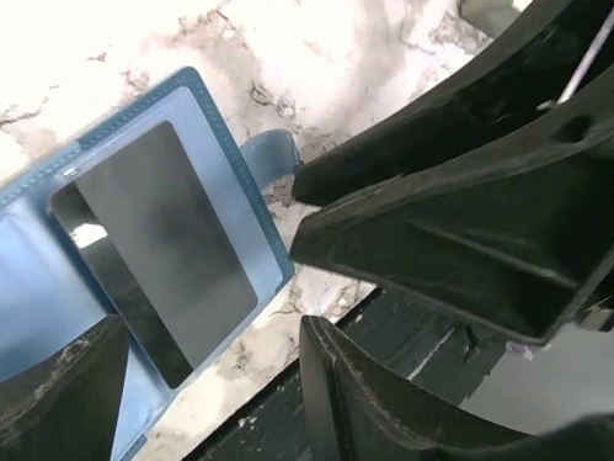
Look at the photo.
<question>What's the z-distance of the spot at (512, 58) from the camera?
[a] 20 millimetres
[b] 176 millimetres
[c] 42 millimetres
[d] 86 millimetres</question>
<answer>b</answer>
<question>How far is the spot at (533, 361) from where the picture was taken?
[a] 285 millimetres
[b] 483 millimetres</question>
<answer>b</answer>
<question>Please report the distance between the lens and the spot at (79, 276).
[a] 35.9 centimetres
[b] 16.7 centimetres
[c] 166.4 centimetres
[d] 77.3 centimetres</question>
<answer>b</answer>
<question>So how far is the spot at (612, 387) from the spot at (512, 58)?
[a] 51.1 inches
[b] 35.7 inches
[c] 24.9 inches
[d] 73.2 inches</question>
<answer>c</answer>
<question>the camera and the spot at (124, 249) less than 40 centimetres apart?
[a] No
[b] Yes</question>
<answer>b</answer>
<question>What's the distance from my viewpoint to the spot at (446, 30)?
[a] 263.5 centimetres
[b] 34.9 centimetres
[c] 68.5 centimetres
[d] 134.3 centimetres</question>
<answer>b</answer>
